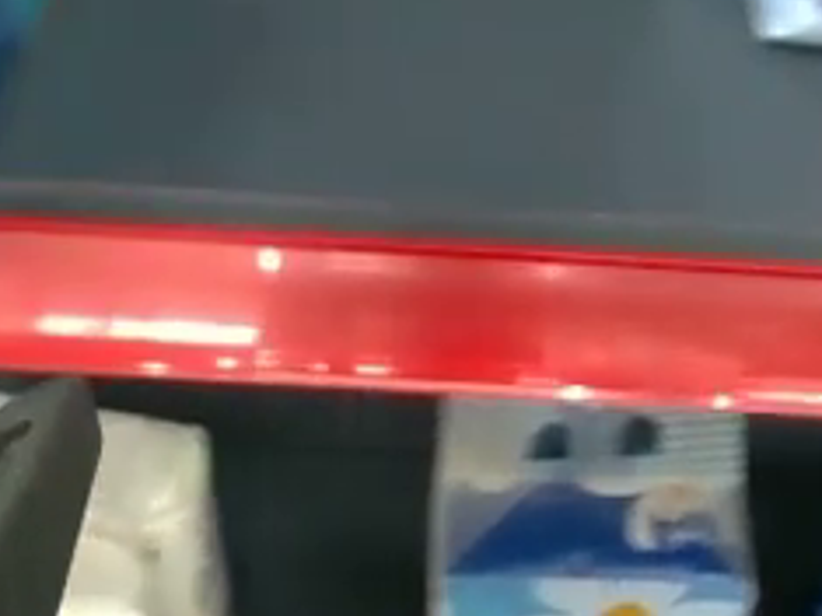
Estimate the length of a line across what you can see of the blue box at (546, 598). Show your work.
Real size ~ 13.9 cm
Endpoints: (430, 592), (748, 610)
Apparent size = sqrt((748 - 430)**2 + (610 - 592)**2) = 319 px
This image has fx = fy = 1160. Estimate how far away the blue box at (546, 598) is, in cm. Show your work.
Depth = focal length * real size / apparent size = 1160 * 13.9 / 319 = 50.5 cm
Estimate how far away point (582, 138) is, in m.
0.325
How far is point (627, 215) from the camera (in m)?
0.300
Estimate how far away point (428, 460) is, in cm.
78.3
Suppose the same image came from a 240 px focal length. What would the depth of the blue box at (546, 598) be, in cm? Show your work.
Depth = focal length * real size / apparent size = 240 * 13.9 / 319 = 10.5 cm
